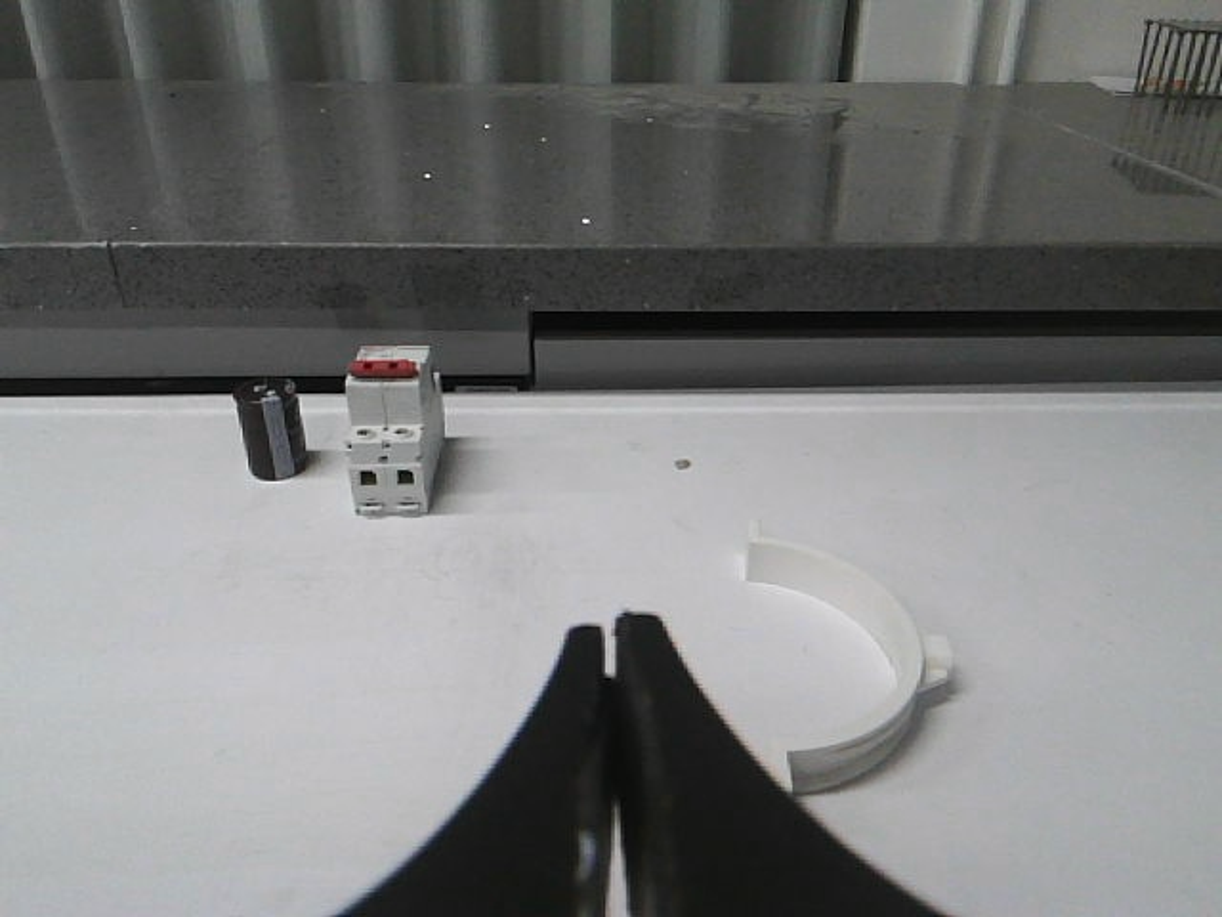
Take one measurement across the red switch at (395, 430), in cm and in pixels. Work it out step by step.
Physical size ≈ 8.2 cm
Edges: (393, 346), (398, 514)
Size in the image = √((398 − 393)² + (514 − 346)²) = 168 px
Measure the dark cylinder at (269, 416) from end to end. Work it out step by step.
Physical size ≈ 5.3 cm
Edges: (261, 379), (283, 480)
Size in the image = √((283 − 261)² + (480 − 379)²) = 103 px
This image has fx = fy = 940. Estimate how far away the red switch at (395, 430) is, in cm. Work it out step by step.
Distance = focal length × physical size ÷ size in the image = 940 × 8.2 ÷ 168 = 45.9 cm
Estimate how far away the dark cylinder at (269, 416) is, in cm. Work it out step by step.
Distance = focal length × physical size ÷ size in the image = 940 × 5.3 ÷ 103 = 48.4 cm
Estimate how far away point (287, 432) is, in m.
0.485
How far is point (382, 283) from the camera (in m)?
0.535
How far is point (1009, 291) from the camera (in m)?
0.534
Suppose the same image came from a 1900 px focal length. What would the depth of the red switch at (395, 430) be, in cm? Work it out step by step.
Distance = focal length × physical size ÷ size in the image = 1900 × 8.2 ÷ 168 = 92.7 cm
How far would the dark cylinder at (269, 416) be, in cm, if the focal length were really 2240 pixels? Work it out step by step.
Distance = focal length × physical size ÷ size in the image = 2240 × 5.3 ÷ 103 = 115.3 cm
